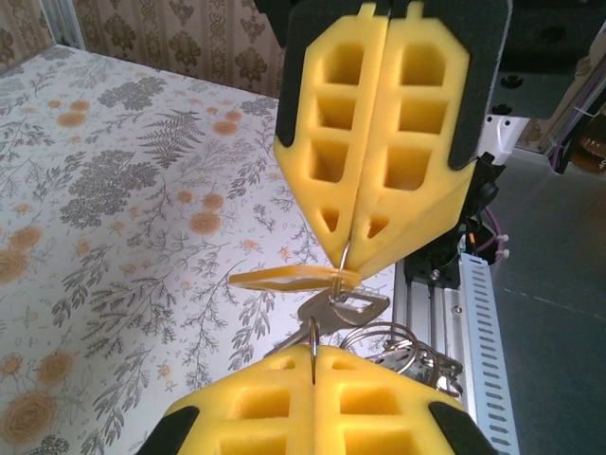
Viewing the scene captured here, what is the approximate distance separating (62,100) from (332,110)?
68.6 cm

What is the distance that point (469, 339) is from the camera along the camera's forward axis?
0.427m

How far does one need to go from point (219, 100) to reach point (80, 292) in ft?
1.411

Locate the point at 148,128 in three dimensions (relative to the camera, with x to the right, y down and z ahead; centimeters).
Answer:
(-25.6, -16.1, 59.5)

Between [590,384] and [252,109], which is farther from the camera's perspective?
[252,109]

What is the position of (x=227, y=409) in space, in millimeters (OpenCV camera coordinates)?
(-14, 32, 66)

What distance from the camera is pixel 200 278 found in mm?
426

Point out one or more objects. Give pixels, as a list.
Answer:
- keyring (344, 256)

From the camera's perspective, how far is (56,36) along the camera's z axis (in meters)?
0.758

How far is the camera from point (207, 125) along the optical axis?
2.045ft

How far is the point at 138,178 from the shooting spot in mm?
516

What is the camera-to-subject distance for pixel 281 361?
8.2cm

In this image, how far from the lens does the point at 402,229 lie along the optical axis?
88 mm

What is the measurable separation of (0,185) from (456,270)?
60.4 cm

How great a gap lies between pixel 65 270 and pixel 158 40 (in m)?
0.555

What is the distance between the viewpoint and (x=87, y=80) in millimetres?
661

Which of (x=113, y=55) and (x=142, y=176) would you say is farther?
(x=113, y=55)
